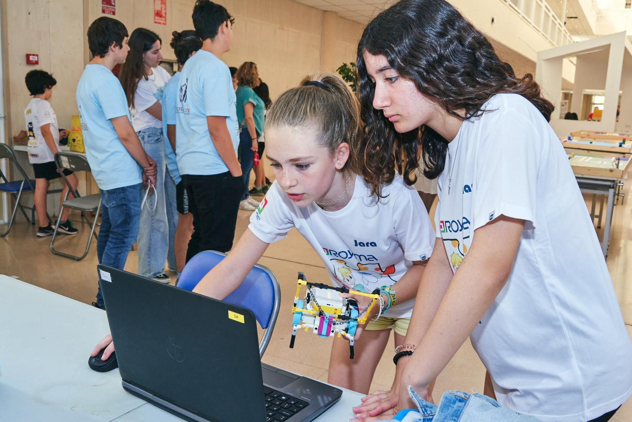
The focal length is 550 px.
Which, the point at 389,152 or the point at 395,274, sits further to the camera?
the point at 395,274

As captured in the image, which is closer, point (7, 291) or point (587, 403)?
point (587, 403)

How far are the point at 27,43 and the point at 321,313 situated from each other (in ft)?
17.0

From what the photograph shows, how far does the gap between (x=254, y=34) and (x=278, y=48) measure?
2.19 ft

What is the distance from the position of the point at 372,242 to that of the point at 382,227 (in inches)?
2.0

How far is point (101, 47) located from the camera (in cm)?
302

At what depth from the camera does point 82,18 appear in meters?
5.50

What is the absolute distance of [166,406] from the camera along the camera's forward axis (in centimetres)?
109

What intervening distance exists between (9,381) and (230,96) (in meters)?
2.21

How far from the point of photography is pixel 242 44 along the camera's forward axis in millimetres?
7647

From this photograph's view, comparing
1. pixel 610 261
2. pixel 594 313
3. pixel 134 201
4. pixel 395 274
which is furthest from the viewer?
pixel 610 261

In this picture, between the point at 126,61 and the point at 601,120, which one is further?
the point at 601,120

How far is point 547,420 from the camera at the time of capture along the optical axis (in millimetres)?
994

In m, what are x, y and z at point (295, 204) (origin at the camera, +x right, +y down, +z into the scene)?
(-0.05, -0.02, 1.31)

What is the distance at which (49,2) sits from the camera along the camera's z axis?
5239mm

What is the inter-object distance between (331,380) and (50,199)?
4859 mm

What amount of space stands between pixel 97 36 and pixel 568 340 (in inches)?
113

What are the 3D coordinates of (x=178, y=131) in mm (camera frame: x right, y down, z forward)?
(-821, -473, 3300)

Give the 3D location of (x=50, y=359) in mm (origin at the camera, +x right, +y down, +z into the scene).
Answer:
(-623, 348, 1302)

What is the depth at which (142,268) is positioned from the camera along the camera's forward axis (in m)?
3.73

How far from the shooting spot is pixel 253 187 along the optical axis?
782 centimetres

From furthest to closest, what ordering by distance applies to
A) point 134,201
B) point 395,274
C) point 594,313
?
1. point 134,201
2. point 395,274
3. point 594,313

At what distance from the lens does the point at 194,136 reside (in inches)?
126
